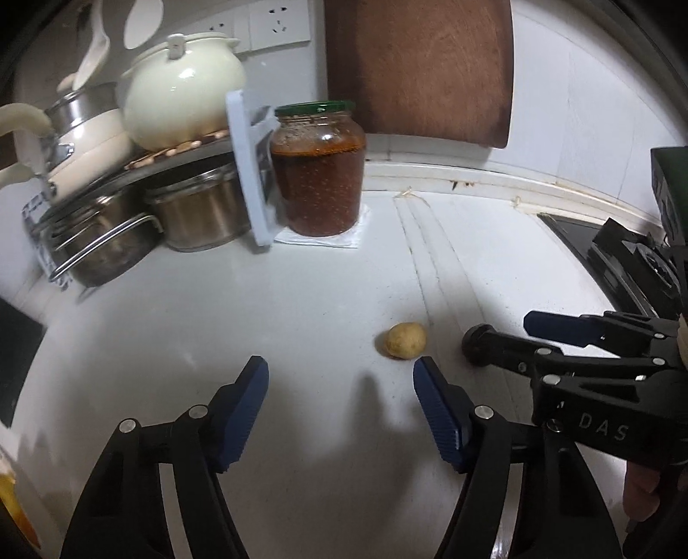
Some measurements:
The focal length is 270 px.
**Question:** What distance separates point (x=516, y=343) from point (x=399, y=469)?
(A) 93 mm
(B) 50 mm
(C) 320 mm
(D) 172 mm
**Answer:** (A)

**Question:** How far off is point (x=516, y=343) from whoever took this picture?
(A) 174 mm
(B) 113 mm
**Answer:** (B)

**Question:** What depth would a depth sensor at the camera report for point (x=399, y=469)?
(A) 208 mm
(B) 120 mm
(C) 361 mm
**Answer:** (B)

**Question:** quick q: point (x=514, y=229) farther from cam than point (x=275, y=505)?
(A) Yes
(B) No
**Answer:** (A)

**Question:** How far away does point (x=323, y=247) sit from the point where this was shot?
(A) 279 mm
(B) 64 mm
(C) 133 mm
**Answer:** (A)

